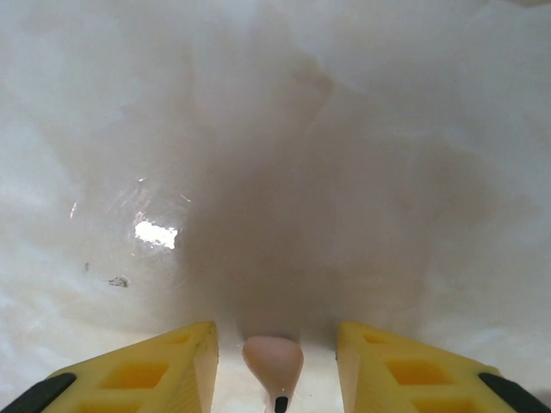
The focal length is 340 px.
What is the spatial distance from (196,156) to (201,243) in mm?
23

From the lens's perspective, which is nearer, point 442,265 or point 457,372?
point 457,372

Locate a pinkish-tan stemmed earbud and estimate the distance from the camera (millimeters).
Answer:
(273, 361), 88 millimeters

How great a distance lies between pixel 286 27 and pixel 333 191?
0.037 m

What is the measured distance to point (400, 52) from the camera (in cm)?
7.0

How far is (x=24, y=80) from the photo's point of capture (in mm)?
78

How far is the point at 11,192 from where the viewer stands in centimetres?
8.7

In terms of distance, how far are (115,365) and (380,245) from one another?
65 mm

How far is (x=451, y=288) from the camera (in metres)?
0.086

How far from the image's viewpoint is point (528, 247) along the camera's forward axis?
3.20 inches

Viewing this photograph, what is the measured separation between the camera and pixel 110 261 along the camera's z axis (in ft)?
0.300

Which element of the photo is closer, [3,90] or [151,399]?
[151,399]

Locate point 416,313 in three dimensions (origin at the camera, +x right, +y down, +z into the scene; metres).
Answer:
(0.037, 0.027, 0.089)

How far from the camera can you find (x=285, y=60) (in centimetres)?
7.2

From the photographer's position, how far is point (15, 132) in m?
0.082

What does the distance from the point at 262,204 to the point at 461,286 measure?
0.055 meters

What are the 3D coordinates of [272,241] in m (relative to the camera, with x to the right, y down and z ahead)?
(-0.001, 0.008, 0.086)

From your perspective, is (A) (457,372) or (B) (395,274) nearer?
(A) (457,372)
